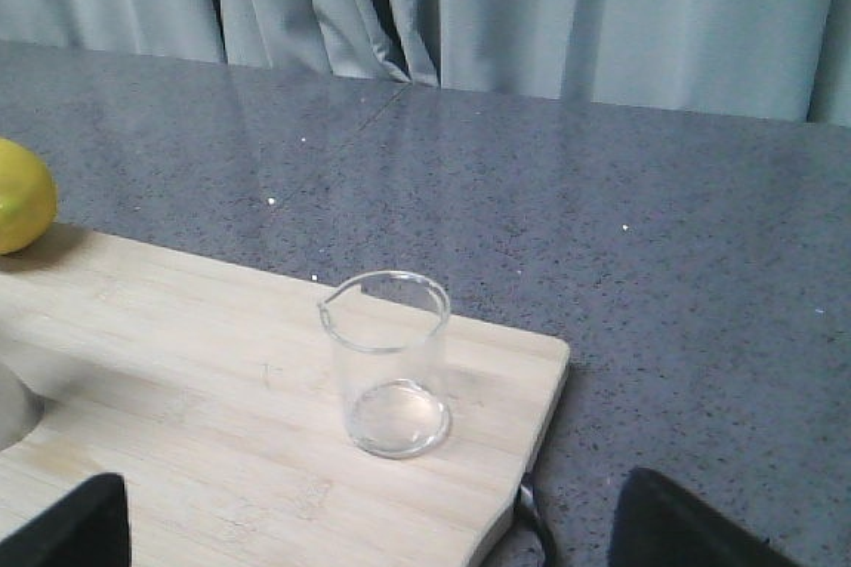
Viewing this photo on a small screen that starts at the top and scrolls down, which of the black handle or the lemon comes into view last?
the black handle
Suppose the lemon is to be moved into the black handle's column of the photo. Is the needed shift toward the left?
no
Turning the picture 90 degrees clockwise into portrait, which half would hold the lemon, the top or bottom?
top
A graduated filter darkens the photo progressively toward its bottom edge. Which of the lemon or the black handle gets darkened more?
the black handle
